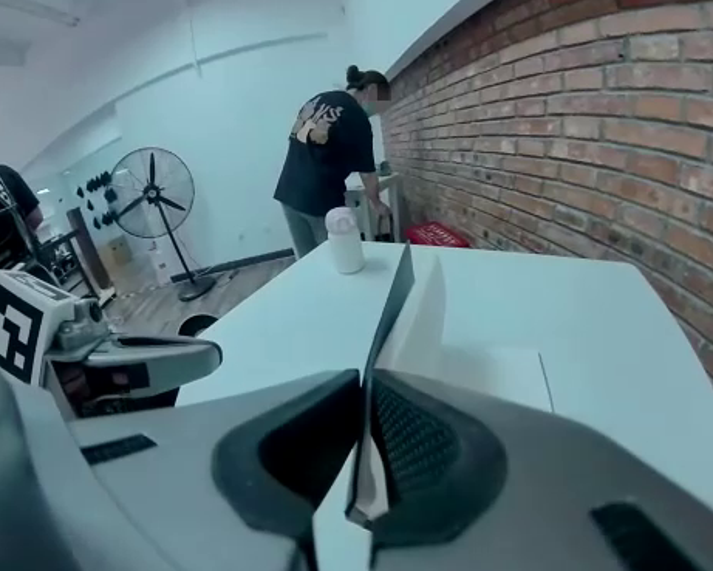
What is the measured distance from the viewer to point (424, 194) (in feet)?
4.44

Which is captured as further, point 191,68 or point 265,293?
point 191,68

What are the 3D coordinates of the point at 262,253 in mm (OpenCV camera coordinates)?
(-1024, -337, 2416)

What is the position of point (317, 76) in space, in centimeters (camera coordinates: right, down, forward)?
(-38.2, -188.7, 162.7)

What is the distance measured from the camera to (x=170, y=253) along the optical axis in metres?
2.30

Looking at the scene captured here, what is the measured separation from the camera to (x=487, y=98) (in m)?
0.58

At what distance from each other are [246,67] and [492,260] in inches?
99.59

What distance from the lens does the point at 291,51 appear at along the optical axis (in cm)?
146.7

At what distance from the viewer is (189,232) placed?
85.37 inches

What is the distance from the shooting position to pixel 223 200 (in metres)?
2.07

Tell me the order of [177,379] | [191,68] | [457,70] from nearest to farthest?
[177,379]
[457,70]
[191,68]

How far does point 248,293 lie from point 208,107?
1792 millimetres

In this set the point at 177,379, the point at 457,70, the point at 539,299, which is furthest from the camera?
the point at 457,70

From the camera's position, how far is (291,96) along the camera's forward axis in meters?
1.69

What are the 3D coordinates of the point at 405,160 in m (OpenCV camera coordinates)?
(0.350, -0.891, 1.488)

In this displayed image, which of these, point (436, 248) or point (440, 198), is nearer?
point (436, 248)

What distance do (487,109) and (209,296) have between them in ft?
8.12

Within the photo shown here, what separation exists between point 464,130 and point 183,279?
10.229ft

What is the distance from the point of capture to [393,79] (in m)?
1.26

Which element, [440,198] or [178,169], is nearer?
[440,198]

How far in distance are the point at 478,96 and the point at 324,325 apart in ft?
3.05

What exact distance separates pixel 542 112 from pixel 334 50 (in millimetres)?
2132

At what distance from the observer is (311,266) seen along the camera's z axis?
55.5 centimetres
